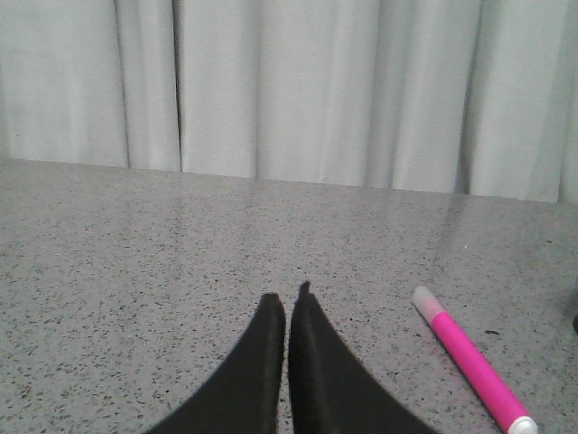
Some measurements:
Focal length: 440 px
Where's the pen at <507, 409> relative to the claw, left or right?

Right.

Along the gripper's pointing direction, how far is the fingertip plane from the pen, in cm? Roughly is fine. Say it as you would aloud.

Eight centimetres.

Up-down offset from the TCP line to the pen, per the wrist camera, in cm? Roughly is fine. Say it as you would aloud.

Down: eleven centimetres.

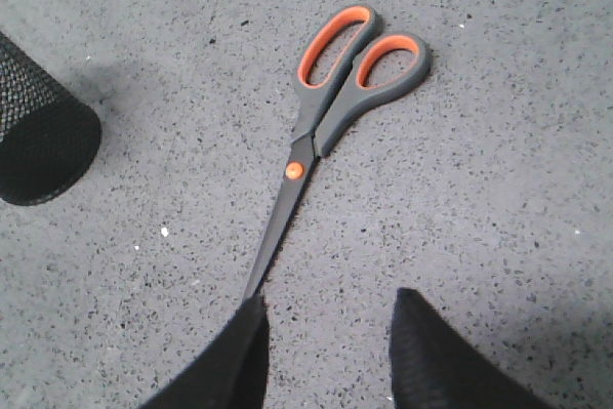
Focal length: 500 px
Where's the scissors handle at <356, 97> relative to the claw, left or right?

Right.

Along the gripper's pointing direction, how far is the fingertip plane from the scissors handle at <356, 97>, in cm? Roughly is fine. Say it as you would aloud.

Twenty centimetres.

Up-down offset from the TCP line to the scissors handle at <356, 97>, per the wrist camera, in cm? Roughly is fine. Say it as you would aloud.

Up: two centimetres.

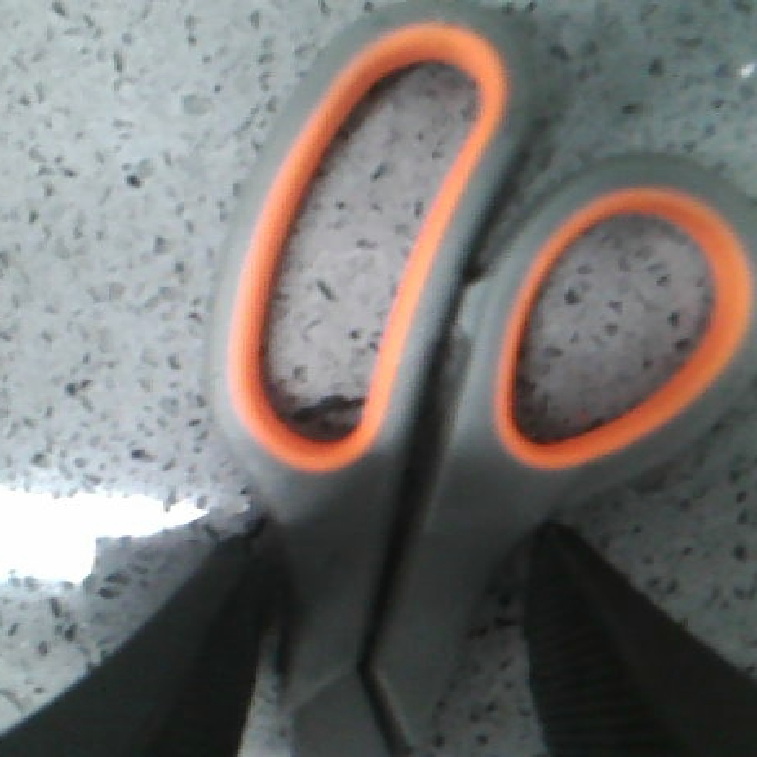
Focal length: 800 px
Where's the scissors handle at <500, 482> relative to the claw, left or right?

Right.

